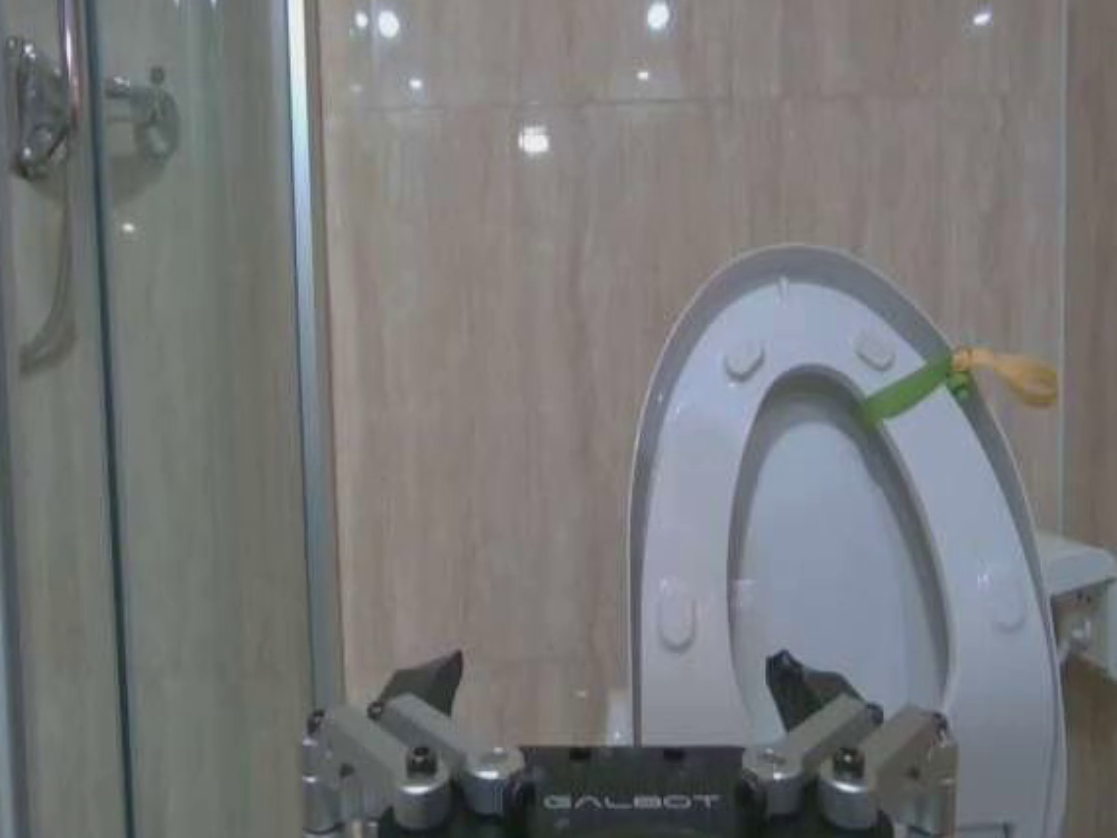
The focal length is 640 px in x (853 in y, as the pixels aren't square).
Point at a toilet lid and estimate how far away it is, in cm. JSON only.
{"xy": [827, 534], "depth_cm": 66.1}
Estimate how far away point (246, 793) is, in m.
0.789
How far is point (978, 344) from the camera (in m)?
0.940
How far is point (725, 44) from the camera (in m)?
0.930
